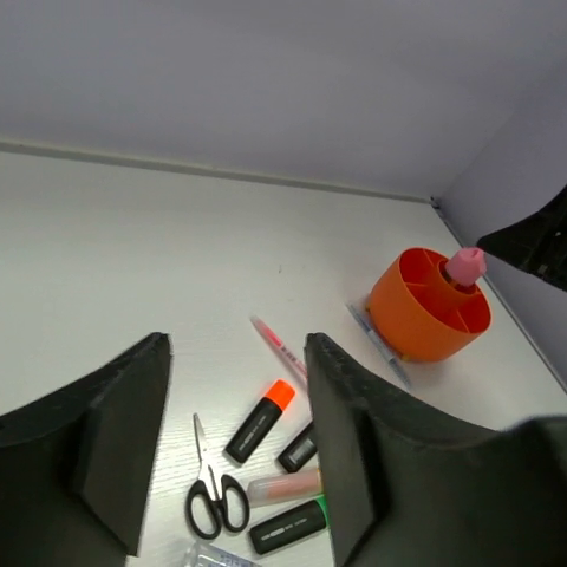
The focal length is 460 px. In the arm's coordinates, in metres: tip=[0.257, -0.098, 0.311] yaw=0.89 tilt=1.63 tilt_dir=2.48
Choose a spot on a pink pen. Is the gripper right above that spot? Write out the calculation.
Pink pen: at (262, 327)
Going straight down, the gripper lands at: (100, 557)
Gap right in the picture ~ 0.140 m
Gap up in the picture ~ 0.263 m
Picture right, in the arm's axes = (cos(yaw), sin(yaw)) = (cos(0.89), sin(0.89)) = (0.629, 0.777)
Picture up, in the arm's axes = (-sin(yaw), cos(yaw)) = (-0.777, 0.629)
Move = gap right * picture right + gap up * picture up = 0.140 * (0.629, 0.777) + 0.263 * (-0.777, 0.629) = (-0.116, 0.274) m
Goal = tip + move = (0.257, -0.098) + (-0.116, 0.274) = (0.141, 0.176) m
Length of the move = sqrt((-0.116)**2 + 0.274**2) = 0.298 m
Lined up (within 0.02 m)? 0.298 >= 0.02, so no
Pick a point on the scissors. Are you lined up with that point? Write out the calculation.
Scissors: at (204, 489)
Going straight down, the gripper lands at: (100, 557)
Gap right in the picture ~ 0.081 m
Gap up in the picture ~ 0.062 m
Picture right, in the arm's axes = (cos(yaw), sin(yaw)) = (cos(0.89), sin(0.89)) = (0.629, 0.777)
Picture up, in the arm's axes = (-sin(yaw), cos(yaw)) = (-0.777, 0.629)
Move = gap right * picture right + gap up * picture up = 0.081 * (0.629, 0.777) + 0.062 * (-0.777, 0.629) = (0.003, 0.102) m
Goal = tip + move = (0.257, -0.098) + (0.003, 0.102) = (0.260, 0.004) m
Length of the move = sqrt(0.003**2 + 0.102**2) = 0.102 m
Lined up (within 0.02 m)? 0.102 >= 0.02, so no
